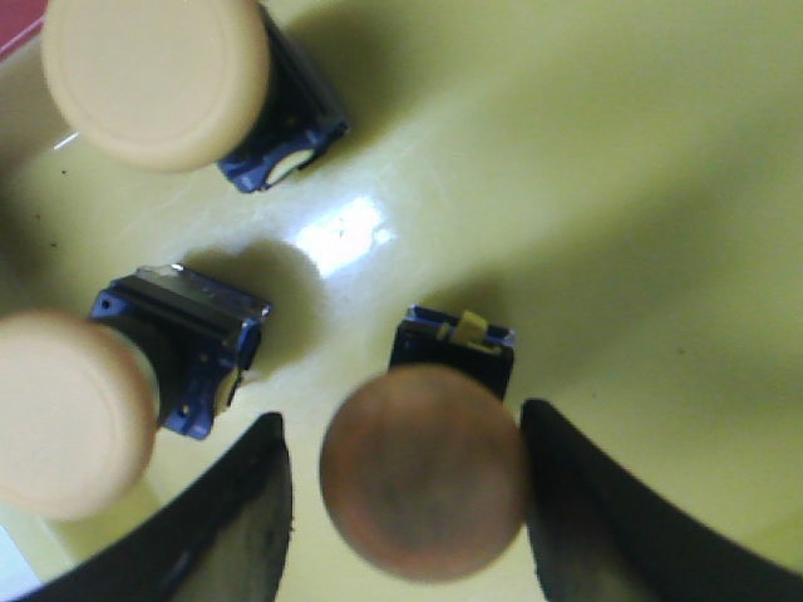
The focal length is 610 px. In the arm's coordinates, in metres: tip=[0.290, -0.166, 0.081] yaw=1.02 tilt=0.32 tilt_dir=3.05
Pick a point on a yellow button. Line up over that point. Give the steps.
Yellow button: pixel (159, 80)
Going straight down, the gripper lands at: (409, 454)
Error right in the picture: about -0.041 m
Error up in the picture: about 0.070 m
Picture right, in the arm's axes = (cos(yaw), sin(yaw)) = (cos(1.02), sin(1.02)) = (0.523, 0.852)
Picture up, in the arm's axes = (-sin(yaw), cos(yaw)) = (-0.852, 0.523)
Move = error right * picture right + error up * picture up = -0.041 * (0.523, 0.852) + 0.070 * (-0.852, 0.523) = (-0.081, 0.002) m
New position = tip + move = (0.290, -0.166) + (-0.081, 0.002) = (0.209, -0.164) m
Distance to move = sqrt((-0.081)^2 + 0.002^2) = 0.081 m
Lined up before moving (within 0.02 m)? 0.081 >= 0.02, so no
